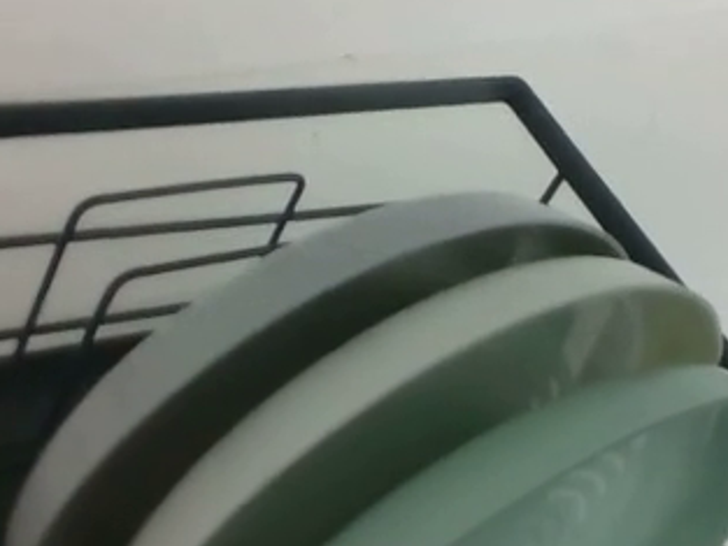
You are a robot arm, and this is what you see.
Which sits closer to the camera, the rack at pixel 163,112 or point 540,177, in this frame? Closer: the rack at pixel 163,112
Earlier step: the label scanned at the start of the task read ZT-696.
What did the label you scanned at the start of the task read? The label read ZT-696.
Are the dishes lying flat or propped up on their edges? They are propped up on their edges.
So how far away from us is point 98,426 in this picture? Estimated at 12.2 inches.
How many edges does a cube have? A cube has 12 edges.
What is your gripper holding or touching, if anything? Nothing; no gripper is visible.
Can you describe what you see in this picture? Several pale and greenish dishes stand in a dark wire rack against a plain light background.
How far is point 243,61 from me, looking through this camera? It's about 22.9 inches away.
